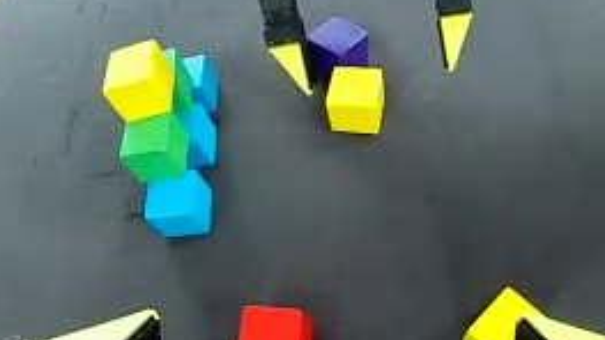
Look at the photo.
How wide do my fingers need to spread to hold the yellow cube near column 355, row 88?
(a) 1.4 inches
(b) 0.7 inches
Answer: (a)
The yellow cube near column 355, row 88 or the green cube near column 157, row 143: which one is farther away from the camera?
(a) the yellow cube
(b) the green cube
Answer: (a)
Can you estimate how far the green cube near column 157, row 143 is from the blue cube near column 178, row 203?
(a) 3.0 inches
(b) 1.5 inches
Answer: (b)
